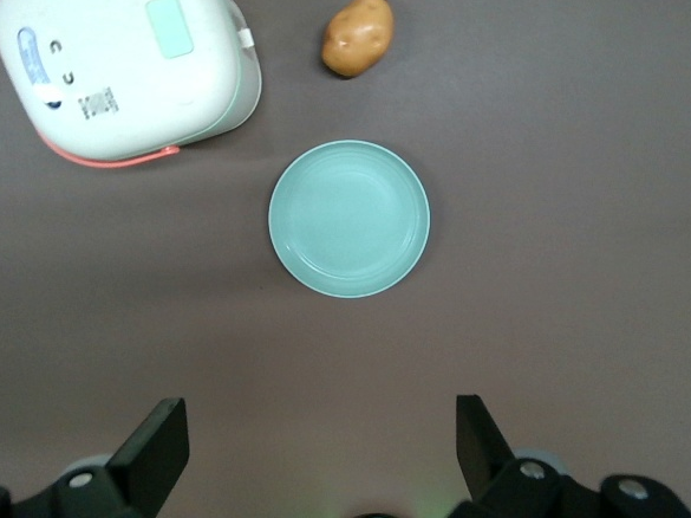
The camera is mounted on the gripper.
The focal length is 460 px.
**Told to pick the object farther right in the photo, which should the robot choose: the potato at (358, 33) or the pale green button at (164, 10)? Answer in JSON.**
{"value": "the potato"}

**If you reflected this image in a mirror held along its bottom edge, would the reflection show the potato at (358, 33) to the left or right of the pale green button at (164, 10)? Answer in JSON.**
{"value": "right"}

